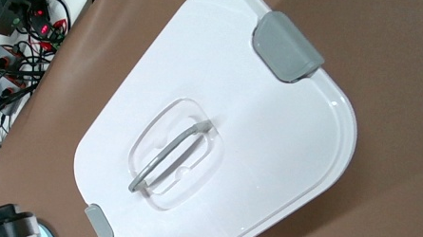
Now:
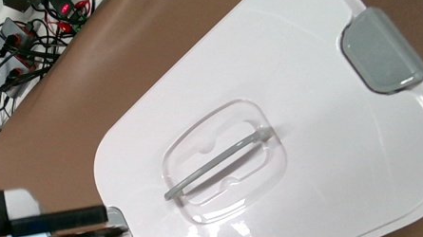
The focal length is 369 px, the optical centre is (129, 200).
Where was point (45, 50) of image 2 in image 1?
[31, 69]
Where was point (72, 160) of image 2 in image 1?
[65, 167]
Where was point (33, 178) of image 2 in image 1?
[33, 187]
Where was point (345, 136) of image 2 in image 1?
[265, 121]
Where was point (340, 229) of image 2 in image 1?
[271, 201]
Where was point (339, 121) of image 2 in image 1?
[260, 109]
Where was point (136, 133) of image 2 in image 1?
[104, 136]
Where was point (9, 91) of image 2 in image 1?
[3, 109]
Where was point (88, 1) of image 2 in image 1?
[64, 20]
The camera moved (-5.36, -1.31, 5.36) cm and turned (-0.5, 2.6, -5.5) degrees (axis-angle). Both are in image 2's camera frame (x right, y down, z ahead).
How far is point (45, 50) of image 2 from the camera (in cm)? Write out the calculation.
Match in image 1: (31, 69)
Lens distortion: small
With the camera's turn undone = (31, 69) rotated by (0.5, -2.6, 5.5) degrees = (26, 54)
Shift in x = 26 - 45 = -19 px
Pixels from centre = 26 - 129 = -103 px
Depth = (focal length * move right - pixels from centre * move ahead) / shift = (369 * (-5.36) - (-103) * 5.36) / (-19) = (-1977.84 - (-552.08)) / (-19) = -1425.76 / (-19) = 75.0 cm
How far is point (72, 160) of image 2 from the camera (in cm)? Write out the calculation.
Match in image 1: (65, 167)
Lens distortion: small
With the camera's turn undone = (65, 167) rotated by (0.5, -2.6, 5.5) degrees = (51, 157)
Shift in x = 51 - 72 = -21 px
Pixels from centre = 51 - 129 = -78 px
Depth = (focal length * move right - pixels from centre * move ahead) / shift = (369 * (-5.36) - (-78) * 5.36) / (-21) = (-1977.84 - (-418.08)) / (-21) = -1559.76 / (-21) = 74.3 cm
